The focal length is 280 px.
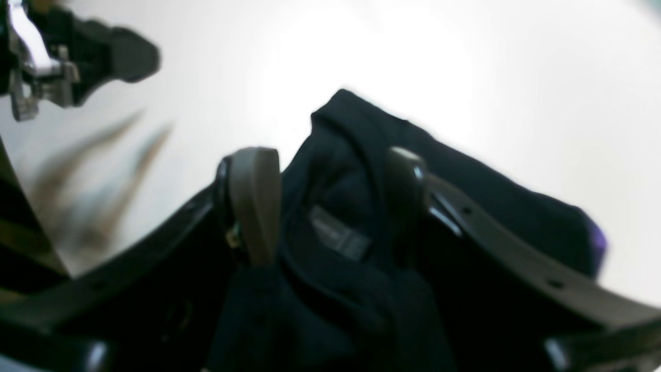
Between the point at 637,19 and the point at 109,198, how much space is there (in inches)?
22.83

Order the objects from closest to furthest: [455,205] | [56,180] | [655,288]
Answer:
[455,205]
[655,288]
[56,180]

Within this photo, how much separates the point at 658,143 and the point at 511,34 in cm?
16.8

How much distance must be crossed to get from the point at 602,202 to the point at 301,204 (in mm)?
242

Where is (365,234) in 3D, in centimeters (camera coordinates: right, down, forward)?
(2.6, 3.7, 21.6)

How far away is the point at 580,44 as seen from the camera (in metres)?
0.292

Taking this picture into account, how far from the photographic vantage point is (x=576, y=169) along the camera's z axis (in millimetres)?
237

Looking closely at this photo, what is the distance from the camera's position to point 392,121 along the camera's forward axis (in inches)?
10.46

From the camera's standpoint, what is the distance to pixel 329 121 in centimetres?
26.7

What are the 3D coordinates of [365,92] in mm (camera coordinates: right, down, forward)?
(35, -94, 283)

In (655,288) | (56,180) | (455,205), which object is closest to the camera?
(455,205)

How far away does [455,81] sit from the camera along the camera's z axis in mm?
281

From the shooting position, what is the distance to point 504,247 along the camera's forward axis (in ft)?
0.208

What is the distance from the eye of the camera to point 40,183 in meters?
0.273

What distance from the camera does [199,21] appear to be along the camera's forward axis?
0.342 m

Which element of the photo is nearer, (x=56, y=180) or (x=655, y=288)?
(x=655, y=288)

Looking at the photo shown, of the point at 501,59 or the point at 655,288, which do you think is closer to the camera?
the point at 655,288

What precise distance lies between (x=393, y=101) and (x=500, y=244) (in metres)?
0.234

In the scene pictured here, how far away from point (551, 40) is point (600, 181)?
0.535 ft

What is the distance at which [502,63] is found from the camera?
0.940 feet

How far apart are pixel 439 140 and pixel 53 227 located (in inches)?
14.19

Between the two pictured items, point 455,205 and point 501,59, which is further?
point 501,59

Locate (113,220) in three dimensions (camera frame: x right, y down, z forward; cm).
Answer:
(-19.5, 3.0, 25.2)
